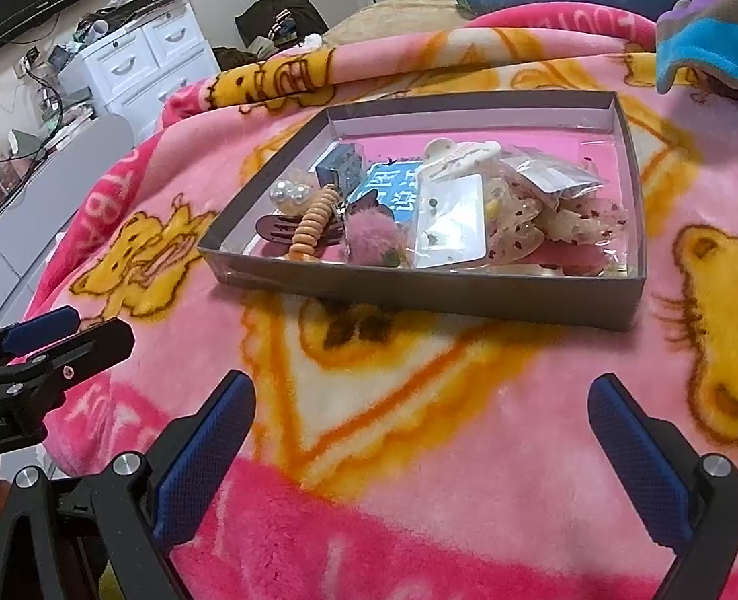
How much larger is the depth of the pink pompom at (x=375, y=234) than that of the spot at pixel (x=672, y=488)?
19.9 centimetres.

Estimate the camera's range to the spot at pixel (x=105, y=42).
99.1 centimetres.

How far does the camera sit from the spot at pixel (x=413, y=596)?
14.3 centimetres.

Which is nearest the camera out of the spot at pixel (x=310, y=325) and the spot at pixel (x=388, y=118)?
The spot at pixel (x=310, y=325).

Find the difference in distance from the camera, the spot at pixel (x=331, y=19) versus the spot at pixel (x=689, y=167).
235.2 centimetres.

